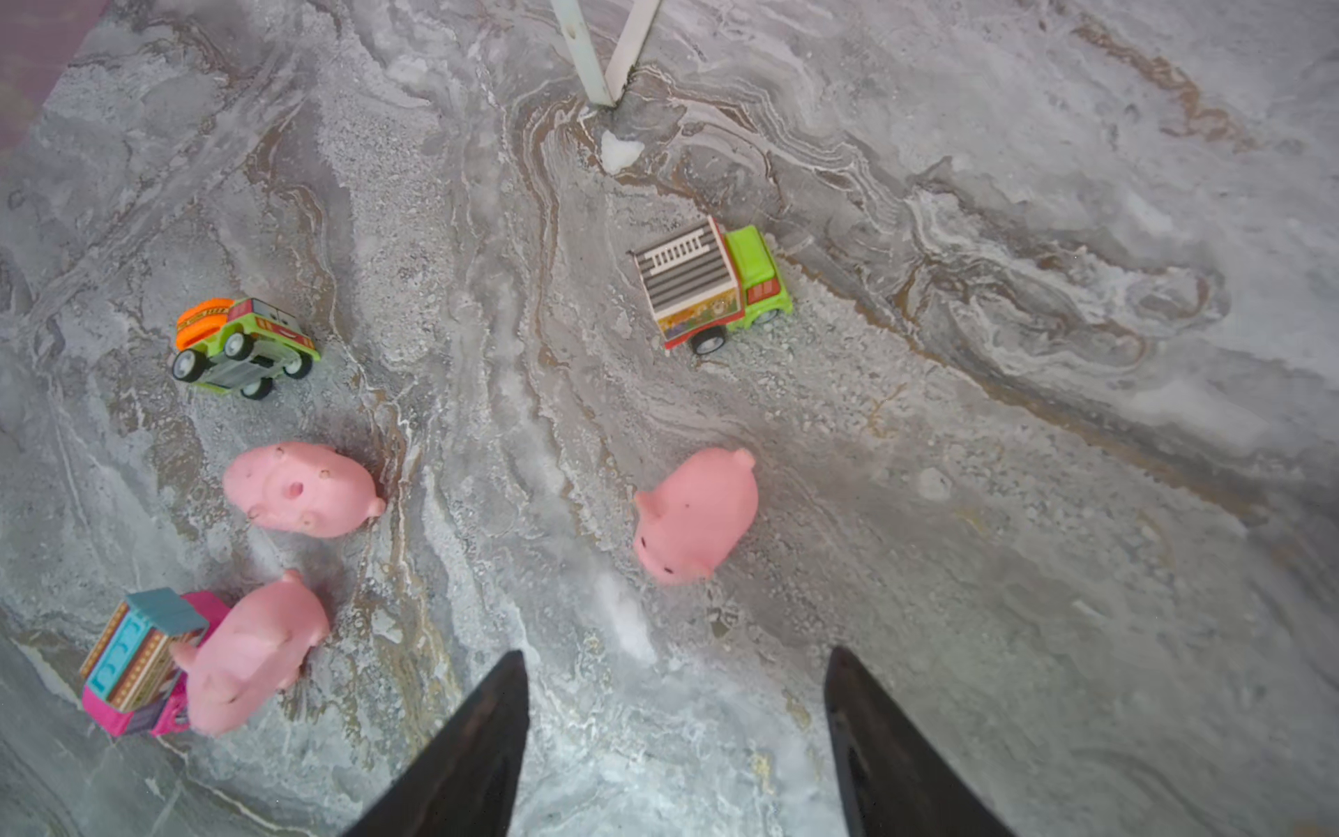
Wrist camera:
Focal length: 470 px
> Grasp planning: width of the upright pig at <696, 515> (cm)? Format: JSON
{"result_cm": 3.0}
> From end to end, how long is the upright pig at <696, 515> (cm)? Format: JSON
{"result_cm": 4.4}
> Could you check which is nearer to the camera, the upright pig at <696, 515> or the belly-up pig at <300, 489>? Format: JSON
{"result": "upright pig"}
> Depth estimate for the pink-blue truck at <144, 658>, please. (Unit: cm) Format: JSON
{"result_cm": 16.4}
